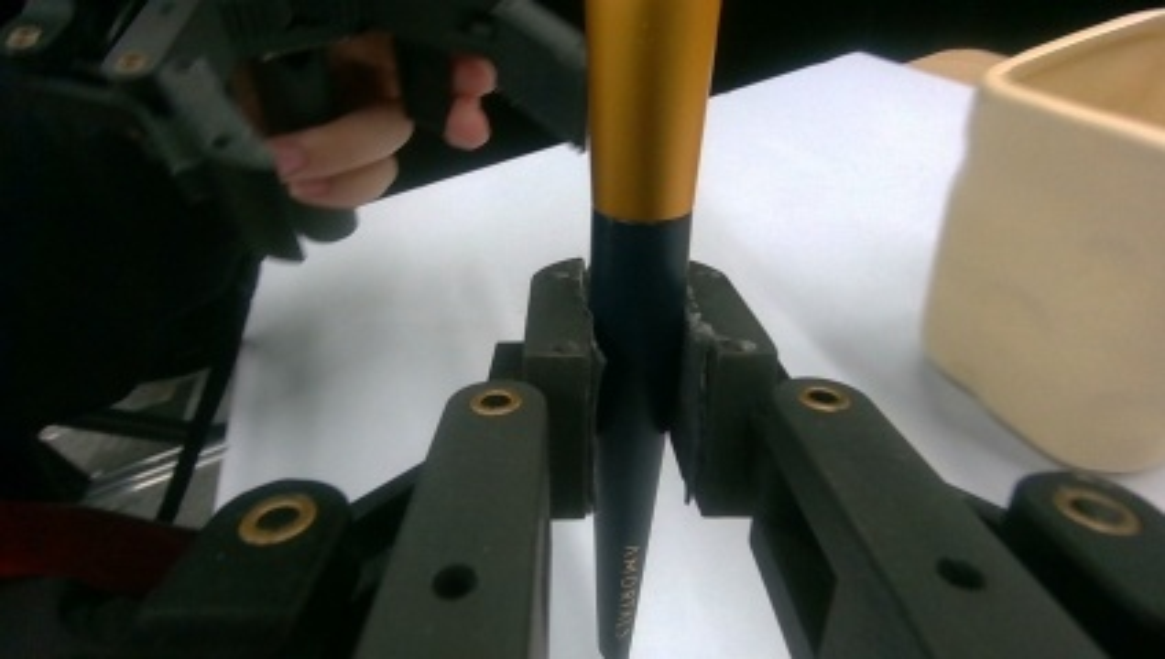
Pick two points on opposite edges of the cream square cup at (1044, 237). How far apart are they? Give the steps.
Physical size ~ 12.5 cm
Edges: (1044, 45), (1044, 451)
Size in the image = 451 - 45 = 406 px
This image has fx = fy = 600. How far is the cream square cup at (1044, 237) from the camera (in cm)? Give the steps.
Depth = focal length * physical size / size in the image = 600 * 12.5 / 406 = 18.5 cm
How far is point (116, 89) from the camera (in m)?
0.12
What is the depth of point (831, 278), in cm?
28.8
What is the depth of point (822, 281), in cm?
28.7
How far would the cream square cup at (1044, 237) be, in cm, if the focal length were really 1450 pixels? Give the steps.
Depth = focal length * physical size / size in the image = 1450 * 12.5 / 406 = 44.6 cm
